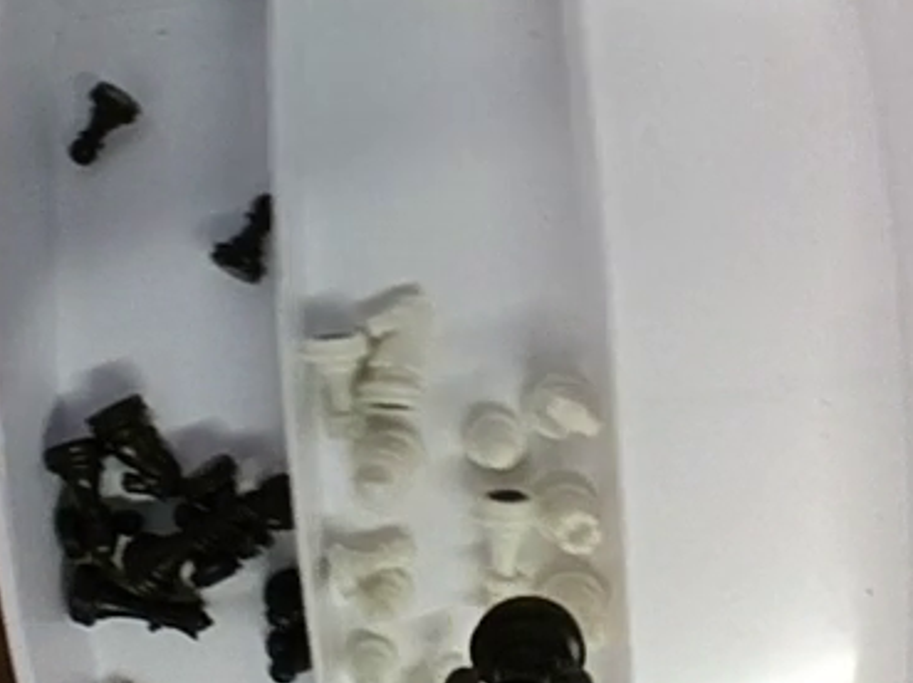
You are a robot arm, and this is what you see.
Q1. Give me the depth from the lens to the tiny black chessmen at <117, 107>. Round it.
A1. 22 centimeters

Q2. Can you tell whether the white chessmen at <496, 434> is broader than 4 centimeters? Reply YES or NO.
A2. NO

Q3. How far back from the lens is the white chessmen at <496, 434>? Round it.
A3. 22 centimeters

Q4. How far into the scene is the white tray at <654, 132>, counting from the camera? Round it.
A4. 24 centimeters

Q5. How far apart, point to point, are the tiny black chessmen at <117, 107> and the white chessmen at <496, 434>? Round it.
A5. 14 centimeters

